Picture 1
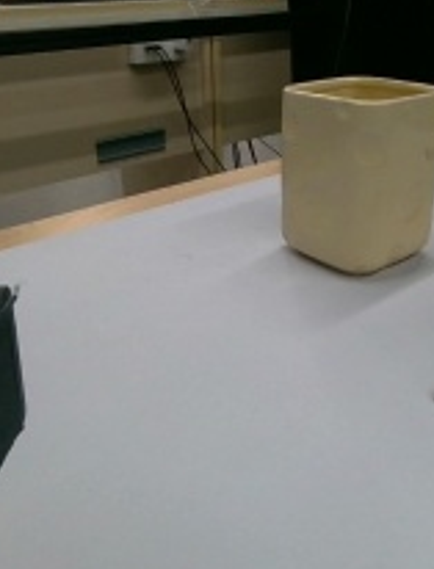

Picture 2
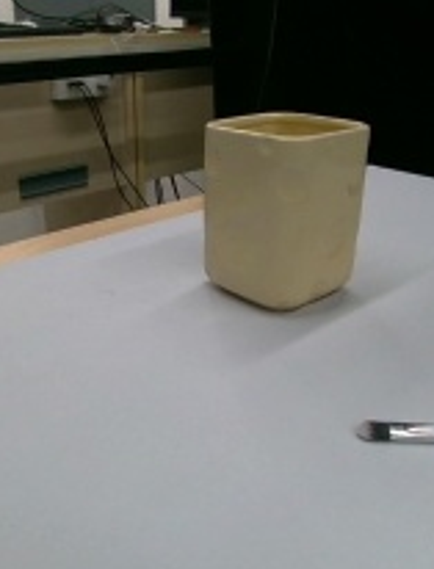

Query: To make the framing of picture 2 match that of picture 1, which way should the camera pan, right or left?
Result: Left
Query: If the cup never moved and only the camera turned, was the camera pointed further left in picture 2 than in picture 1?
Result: No
